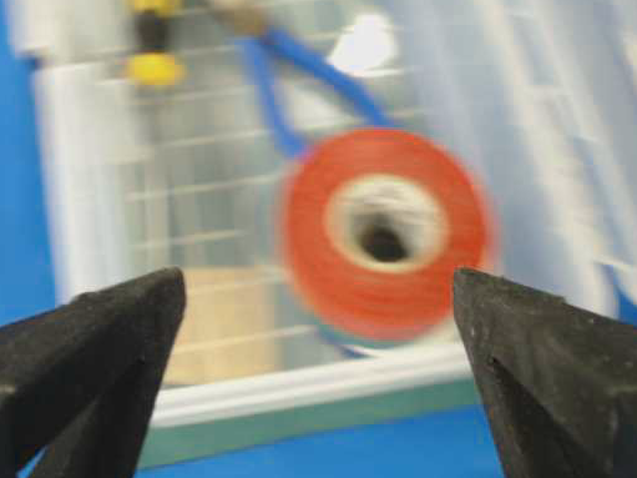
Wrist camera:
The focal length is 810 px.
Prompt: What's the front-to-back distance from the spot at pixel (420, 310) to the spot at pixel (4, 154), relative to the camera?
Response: 0.105 meters

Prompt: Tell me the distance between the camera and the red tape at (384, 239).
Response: 0.292 meters

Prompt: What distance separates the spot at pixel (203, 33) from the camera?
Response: 0.410 meters

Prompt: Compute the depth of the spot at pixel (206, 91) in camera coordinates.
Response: 0.397 meters

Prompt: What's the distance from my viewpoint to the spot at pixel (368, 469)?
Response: 0.329 meters

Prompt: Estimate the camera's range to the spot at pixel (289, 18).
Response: 0.415 meters

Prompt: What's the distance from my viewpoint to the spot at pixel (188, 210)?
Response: 0.372 meters

